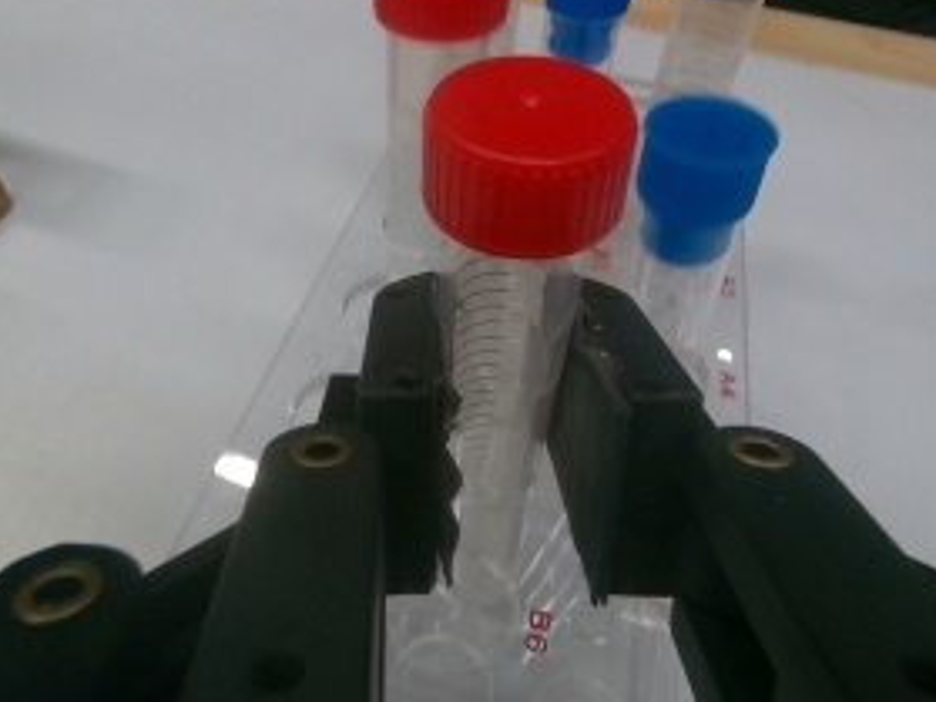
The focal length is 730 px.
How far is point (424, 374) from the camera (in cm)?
7.7
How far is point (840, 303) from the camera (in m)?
0.232
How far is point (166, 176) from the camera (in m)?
0.270
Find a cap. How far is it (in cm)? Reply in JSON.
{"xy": [531, 122], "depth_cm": 5.6}
